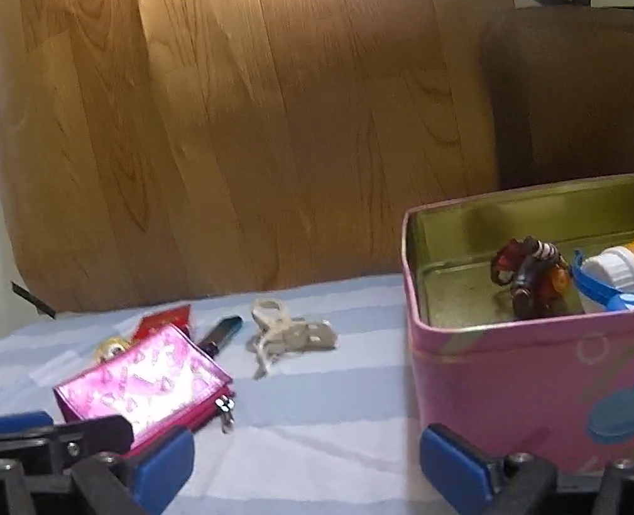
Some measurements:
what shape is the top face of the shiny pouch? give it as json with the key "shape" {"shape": "rectangular"}
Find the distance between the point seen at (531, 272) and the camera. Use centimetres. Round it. Approximately 28 cm
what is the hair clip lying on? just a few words on the striped cloth
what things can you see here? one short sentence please there's a shiny pink pouch, a pale claw hair clip, a few small items and a pink box with things inside, all on a striped cloth.
